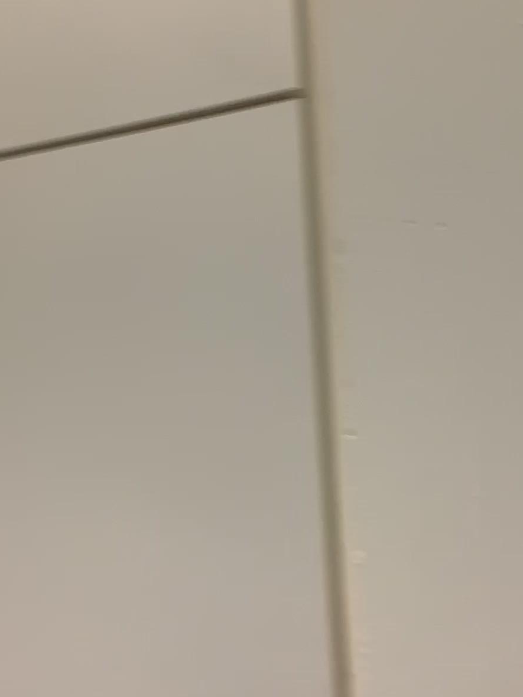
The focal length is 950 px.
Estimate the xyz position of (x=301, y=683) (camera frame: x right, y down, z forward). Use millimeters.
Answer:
(35, 293, 824)

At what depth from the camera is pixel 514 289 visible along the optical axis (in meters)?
0.78

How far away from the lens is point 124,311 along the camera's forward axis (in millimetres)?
936

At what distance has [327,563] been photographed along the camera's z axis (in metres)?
0.83

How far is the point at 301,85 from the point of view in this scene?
913 millimetres

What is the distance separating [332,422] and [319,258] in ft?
0.49

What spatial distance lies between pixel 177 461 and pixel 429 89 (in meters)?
0.41

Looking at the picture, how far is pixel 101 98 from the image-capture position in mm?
984

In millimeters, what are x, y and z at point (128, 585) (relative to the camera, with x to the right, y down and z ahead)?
(-126, 226, 890)

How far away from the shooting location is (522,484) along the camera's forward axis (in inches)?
29.5

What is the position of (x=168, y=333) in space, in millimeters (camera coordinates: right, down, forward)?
(-91, -15, 917)

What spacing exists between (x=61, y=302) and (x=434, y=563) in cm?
45

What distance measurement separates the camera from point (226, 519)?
0.87 meters

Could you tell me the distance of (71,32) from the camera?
1.01 metres

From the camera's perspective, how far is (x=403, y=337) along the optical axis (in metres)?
0.80

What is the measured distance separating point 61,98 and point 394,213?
1.32 ft
